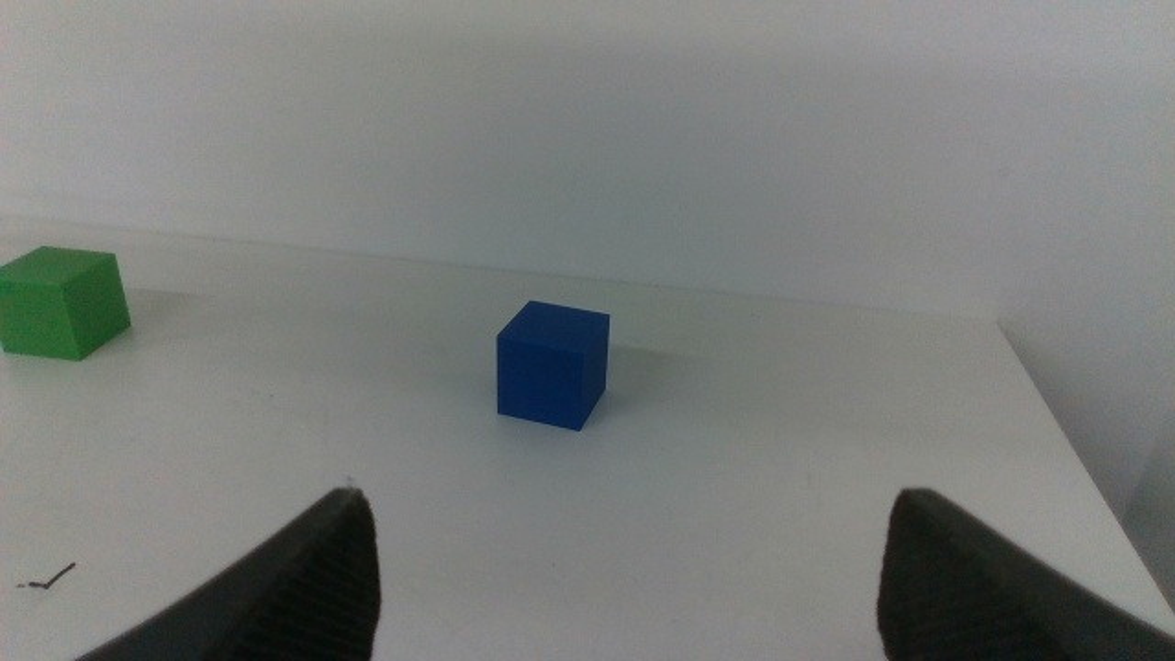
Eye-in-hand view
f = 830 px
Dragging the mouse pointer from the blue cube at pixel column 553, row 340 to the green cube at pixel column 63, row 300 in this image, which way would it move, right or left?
Left
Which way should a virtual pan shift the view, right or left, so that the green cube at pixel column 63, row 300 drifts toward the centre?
Left
